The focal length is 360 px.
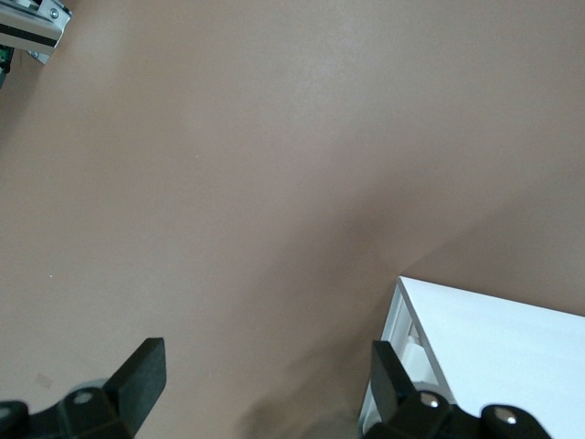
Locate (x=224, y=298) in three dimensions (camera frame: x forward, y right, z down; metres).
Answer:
(0.546, -0.109, 0.120)

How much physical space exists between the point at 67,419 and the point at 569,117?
549mm

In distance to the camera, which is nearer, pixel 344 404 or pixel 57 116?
pixel 57 116

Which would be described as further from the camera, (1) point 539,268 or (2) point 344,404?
(2) point 344,404

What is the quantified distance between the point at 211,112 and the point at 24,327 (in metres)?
0.501

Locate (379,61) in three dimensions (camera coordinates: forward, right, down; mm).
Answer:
(435, 105, -197)

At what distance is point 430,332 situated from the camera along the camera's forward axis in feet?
1.156

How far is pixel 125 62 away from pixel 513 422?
21.20 inches

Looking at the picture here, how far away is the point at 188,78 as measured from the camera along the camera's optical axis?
46.4 centimetres

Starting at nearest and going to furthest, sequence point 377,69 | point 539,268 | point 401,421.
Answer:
point 401,421
point 377,69
point 539,268

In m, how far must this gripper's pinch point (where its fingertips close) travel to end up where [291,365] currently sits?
0.437

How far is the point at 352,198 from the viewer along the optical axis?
484 mm

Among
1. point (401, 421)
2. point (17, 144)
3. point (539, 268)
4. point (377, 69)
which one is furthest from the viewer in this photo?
point (17, 144)

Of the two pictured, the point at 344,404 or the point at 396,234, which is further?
the point at 344,404

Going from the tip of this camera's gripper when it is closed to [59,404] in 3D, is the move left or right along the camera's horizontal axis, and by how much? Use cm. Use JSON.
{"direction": "left", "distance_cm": 5.9}

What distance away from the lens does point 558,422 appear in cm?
25.0

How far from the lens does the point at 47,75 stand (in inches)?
19.00

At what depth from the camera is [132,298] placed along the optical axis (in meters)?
0.564

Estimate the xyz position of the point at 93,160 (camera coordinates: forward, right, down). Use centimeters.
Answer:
(50.8, -29.1, -8.7)

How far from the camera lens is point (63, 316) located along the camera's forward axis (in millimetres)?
589

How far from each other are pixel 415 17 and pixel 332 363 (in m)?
0.494

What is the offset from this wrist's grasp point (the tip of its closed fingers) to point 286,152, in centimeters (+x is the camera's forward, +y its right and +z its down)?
(31.3, 0.0, -15.2)

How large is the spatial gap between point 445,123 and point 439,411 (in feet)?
1.366

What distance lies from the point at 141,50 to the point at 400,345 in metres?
0.524

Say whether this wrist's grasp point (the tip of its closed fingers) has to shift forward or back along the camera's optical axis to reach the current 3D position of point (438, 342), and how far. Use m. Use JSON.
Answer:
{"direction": "forward", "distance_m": 0.170}

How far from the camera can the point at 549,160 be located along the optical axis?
1.455ft

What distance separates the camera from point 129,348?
59.1 centimetres
